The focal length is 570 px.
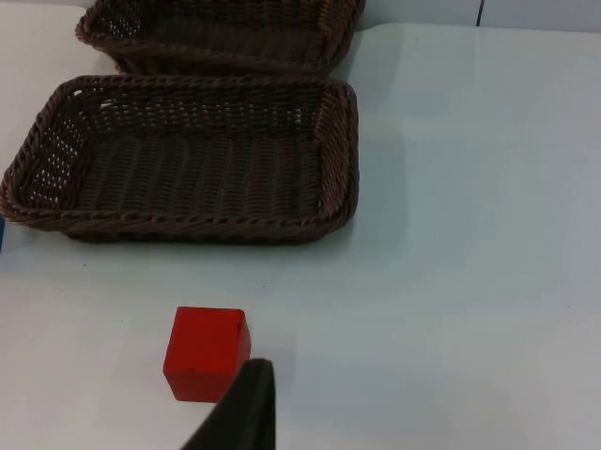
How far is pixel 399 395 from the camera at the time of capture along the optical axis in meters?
0.407

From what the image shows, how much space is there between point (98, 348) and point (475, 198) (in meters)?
0.349

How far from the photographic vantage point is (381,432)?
39.0cm

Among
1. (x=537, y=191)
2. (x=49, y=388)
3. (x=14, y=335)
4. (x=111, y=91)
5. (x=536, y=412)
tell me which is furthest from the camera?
(x=111, y=91)

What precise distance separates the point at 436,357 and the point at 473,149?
0.239m

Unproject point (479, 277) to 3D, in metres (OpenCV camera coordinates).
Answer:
(0.147, 0.029, 0.469)

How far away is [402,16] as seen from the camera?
720 mm

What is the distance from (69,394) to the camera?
0.420m

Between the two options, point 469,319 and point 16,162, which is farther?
point 16,162

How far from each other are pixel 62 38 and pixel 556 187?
61.1 centimetres

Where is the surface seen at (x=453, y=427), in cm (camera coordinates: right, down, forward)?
(10.4, 12.6, 39.1)

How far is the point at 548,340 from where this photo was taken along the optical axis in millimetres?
429

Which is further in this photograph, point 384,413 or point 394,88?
point 394,88

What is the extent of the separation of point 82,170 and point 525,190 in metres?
0.414

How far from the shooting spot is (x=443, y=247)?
49.0cm

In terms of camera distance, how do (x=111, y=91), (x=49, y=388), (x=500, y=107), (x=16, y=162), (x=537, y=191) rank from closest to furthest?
1. (x=49, y=388)
2. (x=16, y=162)
3. (x=537, y=191)
4. (x=111, y=91)
5. (x=500, y=107)

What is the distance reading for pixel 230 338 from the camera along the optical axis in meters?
0.383

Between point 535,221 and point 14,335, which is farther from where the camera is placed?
point 535,221

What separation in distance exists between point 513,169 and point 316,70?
211mm

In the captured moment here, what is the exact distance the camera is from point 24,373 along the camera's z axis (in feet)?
1.418

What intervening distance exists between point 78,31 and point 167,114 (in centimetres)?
14.6

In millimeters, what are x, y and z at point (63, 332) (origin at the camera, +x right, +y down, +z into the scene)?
(-185, 72, 454)

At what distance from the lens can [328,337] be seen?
0.440 m
